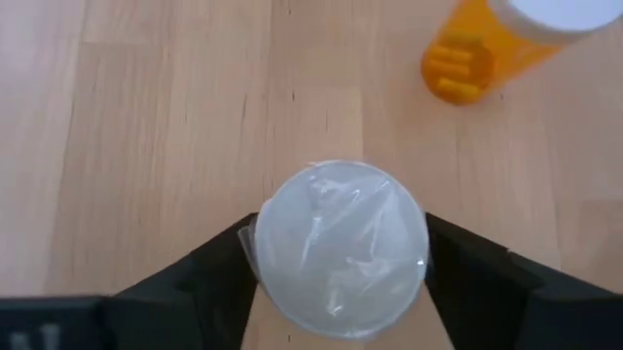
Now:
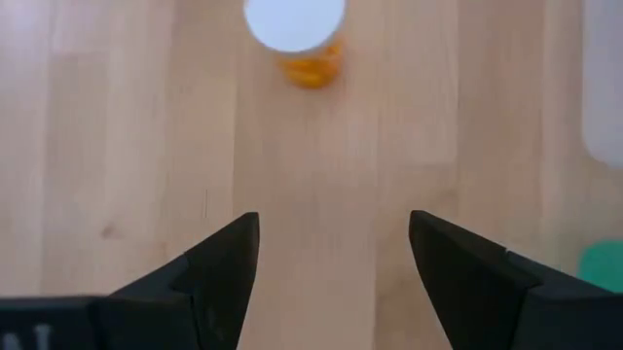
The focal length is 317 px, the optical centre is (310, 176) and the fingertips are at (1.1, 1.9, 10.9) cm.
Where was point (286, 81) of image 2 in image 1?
[428, 92]
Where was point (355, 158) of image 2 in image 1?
[523, 192]
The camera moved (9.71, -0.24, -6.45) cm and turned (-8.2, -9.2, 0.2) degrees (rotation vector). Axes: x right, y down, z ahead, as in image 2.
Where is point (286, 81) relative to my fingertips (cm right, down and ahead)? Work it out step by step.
Match in image 1: (428, 92)
Lens distortion: small
Corrected for the turn = (428, 92) rotated by (8.2, 9.2, -0.2) degrees = (498, 31)
Shift in x = 498 - 286 = 212 px
Pixels from centre = 498 - 310 = 188 px
Depth = (focal length × move right - pixels from centre × move ahead) / shift = (317 × 9.71 - 188 × (-6.45)) / 212 = (3078.07 - (-1212.6)) / 212 = 4290.67 / 212 = 20.2 cm
Right of the camera = (x - centre x) × depth / focal length = (286 - 310) × 20.2 / 317 = -1.5 cm
Down from the camera = (y - centre y) × depth / focal length = (81 - 176) × 20.2 / 317 = -6.1 cm
From the fingertips = (right, down, depth) - fingertips = (-1.5, -6.1, 20.2) - (1.1, 1.9, 10.9) = (-2.6, -8.0, 9.3) cm
If I closed now, would that point be between the fingertips? no
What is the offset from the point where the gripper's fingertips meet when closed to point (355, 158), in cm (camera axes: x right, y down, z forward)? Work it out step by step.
Match in image 1: (523, 192)
Lens distortion: small
Corrected for the turn = (523, 192) rotated by (8.2, 9.2, -0.2) degrees = (608, 145)
Shift in x = 608 - 355 = 253 px
Pixels from centre = 608 - 310 = 298 px
Depth = (focal length × move right - pixels from centre × move ahead) / shift = (317 × 9.71 - 298 × (-6.45)) / 253 = (3078.07 - (-1922.1)) / 253 = 5000.17 / 253 = 19.8 cm
Right of the camera = (x - centre x) × depth / focal length = (355 - 310) × 19.8 / 317 = 2.8 cm
Down from the camera = (y - centre y) × depth / focal length = (158 - 176) × 19.8 / 317 = -1.1 cm
From the fingertips = (right, down, depth) - fingertips = (2.8, -1.1, 19.8) - (1.1, 1.9, 10.9) = (1.7, -3.0, 8.9) cm
If I closed now, would that point be between the fingertips? no
